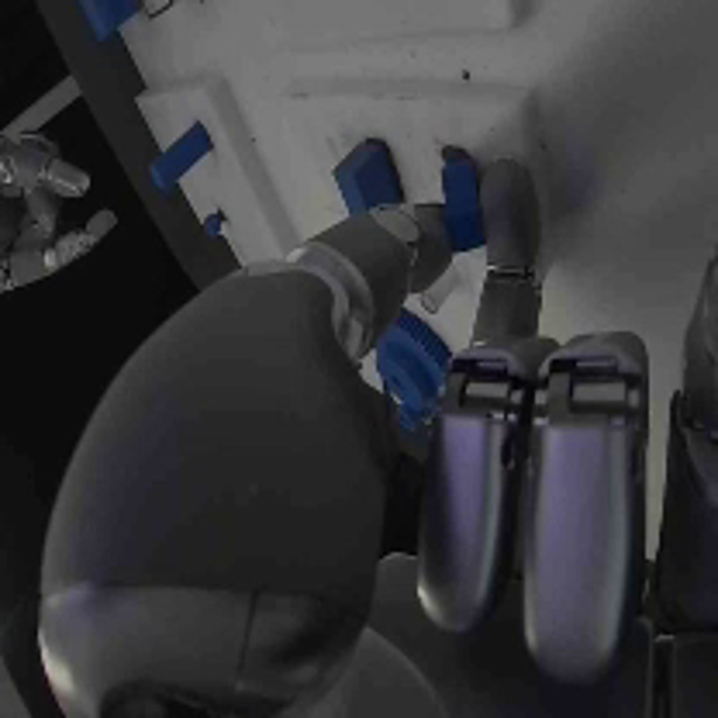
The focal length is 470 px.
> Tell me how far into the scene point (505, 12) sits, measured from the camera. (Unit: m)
about 0.091 metres
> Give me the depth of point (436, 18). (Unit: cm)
about 10.6 centimetres
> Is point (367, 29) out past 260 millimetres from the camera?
nope
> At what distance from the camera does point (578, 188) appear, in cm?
about 11.8 centimetres
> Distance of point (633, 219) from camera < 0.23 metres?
yep
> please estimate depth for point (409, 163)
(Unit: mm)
about 151 millimetres
